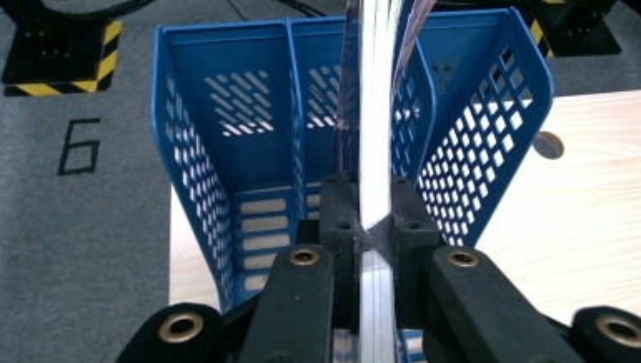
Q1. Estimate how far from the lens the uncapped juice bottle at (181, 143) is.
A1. No uncapped juice bottle in view, so I can't say.

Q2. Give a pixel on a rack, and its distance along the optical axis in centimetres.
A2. (232, 160), 40.1 cm

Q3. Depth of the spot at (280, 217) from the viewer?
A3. 46.6 cm.

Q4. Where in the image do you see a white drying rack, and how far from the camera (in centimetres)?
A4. I'd need a view that shows the white drying rack, and this one doesn't.

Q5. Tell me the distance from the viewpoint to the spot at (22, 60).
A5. 133.5 cm.

